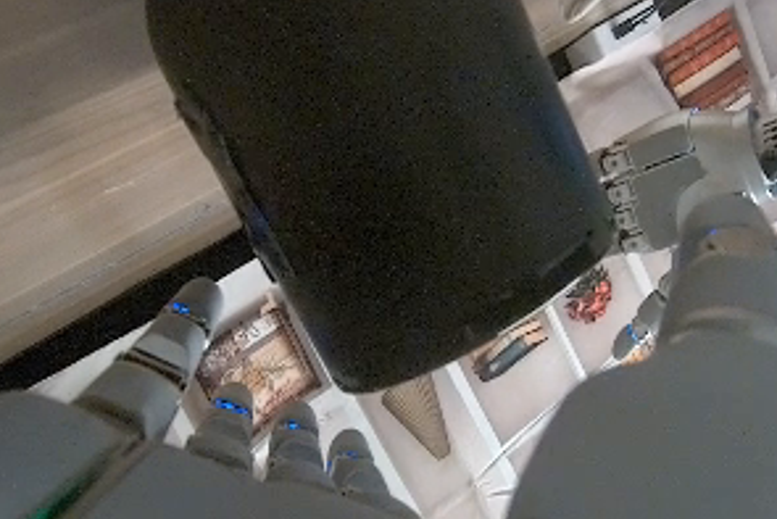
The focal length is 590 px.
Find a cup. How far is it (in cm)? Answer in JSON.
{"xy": [362, 93], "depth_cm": 12.6}
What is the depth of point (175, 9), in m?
0.136
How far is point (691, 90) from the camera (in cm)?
103.8
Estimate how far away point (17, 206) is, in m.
0.247
